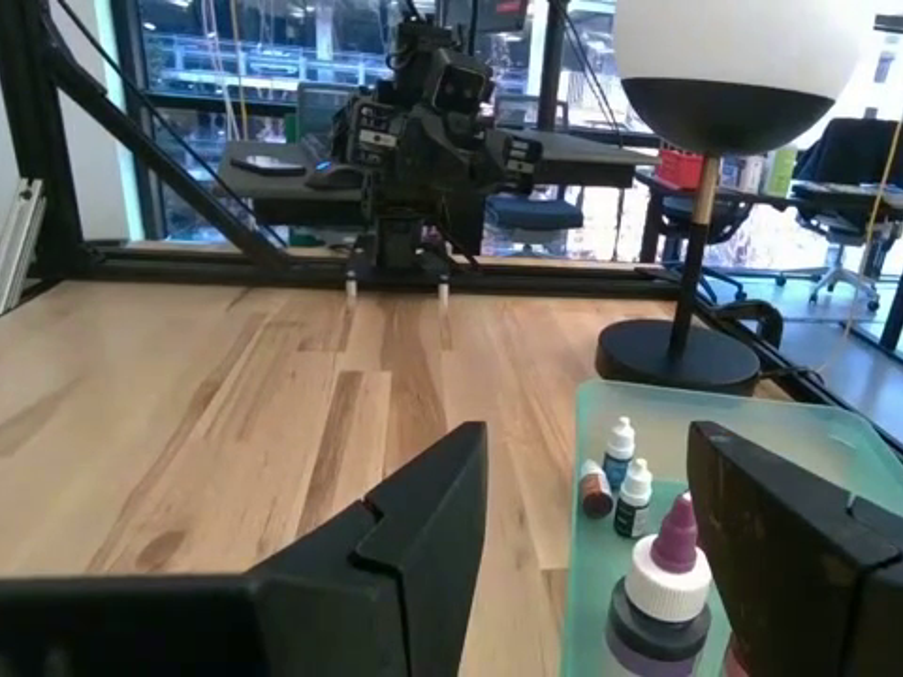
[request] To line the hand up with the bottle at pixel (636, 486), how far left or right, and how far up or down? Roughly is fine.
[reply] To center the bottle at pixel (636, 486) on the tool axis, the gripper moves 0.05 metres right and 0.15 metres down.
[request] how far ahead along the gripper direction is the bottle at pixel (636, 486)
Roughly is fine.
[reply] In the pointing direction, the distance still to close between the jaws and the bottle at pixel (636, 486) is 0.20 metres.
